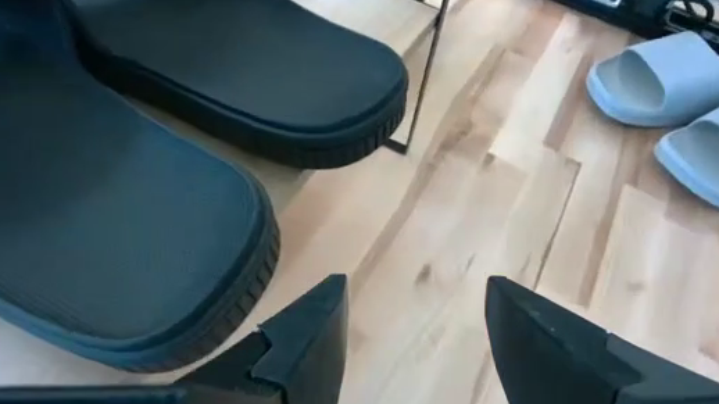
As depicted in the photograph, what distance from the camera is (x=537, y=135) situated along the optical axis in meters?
0.440

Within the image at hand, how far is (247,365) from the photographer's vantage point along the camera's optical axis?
6.3 centimetres

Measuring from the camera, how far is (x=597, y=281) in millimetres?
356

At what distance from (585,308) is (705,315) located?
104mm

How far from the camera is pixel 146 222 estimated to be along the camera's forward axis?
16.5cm

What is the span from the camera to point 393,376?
0.304 meters

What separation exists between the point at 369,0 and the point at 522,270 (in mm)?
235

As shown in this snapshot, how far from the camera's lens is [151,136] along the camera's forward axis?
7.01 inches

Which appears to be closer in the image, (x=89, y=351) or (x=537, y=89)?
(x=89, y=351)

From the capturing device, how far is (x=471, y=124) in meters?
0.442

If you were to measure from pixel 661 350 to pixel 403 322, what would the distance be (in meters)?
0.199

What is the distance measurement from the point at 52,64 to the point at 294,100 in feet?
0.339

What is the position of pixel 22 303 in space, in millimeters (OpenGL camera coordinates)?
(-107, -32, -145)

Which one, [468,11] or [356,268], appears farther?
[468,11]

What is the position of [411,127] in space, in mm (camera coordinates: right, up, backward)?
(50, 71, -429)

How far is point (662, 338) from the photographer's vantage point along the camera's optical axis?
1.092 feet

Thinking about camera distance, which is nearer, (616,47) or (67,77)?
(67,77)
